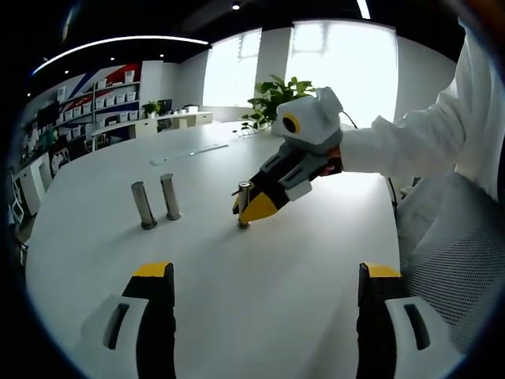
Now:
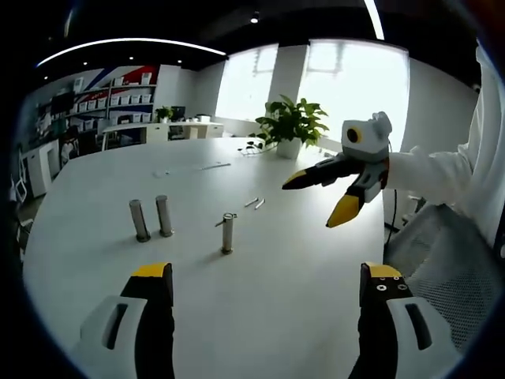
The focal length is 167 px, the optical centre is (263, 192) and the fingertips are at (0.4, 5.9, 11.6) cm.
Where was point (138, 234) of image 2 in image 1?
[143, 221]
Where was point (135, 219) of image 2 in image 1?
[139, 205]
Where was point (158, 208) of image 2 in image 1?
[164, 189]
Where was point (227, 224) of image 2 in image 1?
[244, 193]
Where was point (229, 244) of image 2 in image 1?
[246, 216]
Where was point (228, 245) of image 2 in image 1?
[245, 218]
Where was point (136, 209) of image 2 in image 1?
[139, 193]
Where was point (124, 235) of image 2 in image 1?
[127, 225]
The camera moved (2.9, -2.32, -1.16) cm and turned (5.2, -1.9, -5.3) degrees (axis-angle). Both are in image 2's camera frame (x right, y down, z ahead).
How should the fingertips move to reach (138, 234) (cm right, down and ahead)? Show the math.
Match in image 1: (143, 221)
Lens distortion: too large to triangulate
Depth by eye ≈ 20.0 cm
Right of the camera ≈ -19.3 cm
Down from the camera ≈ 6.4 cm
Offset = (right, down, depth) − fingertips = (-19.3, 6.4, 20.0) − (0.4, 5.9, 11.6) = (-19.7, 0.5, 8.4) cm
Would the fingertips close on that exact spot? no
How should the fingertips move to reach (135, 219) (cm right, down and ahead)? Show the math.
Match in image 1: (139, 205)
Lens distortion: too large to triangulate
Depth by eye ≈ 19.0 cm
Right of the camera ≈ -18.8 cm
Down from the camera ≈ 4.0 cm
Offset = (right, down, depth) − fingertips = (-18.8, 4.0, 19.0) − (0.4, 5.9, 11.6) = (-19.2, -1.9, 7.4) cm
Would the fingertips close on that exact spot? no
